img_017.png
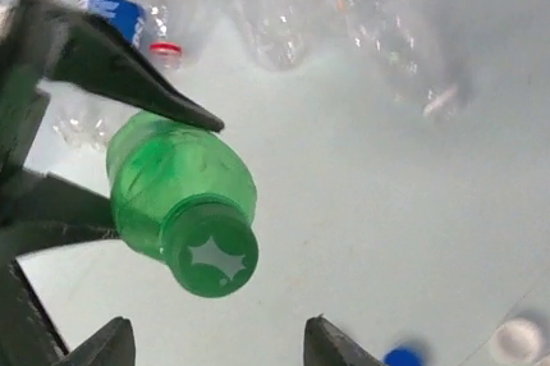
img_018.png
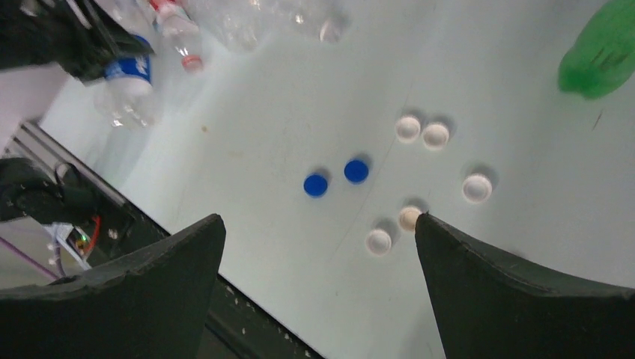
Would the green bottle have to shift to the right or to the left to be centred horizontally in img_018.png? left
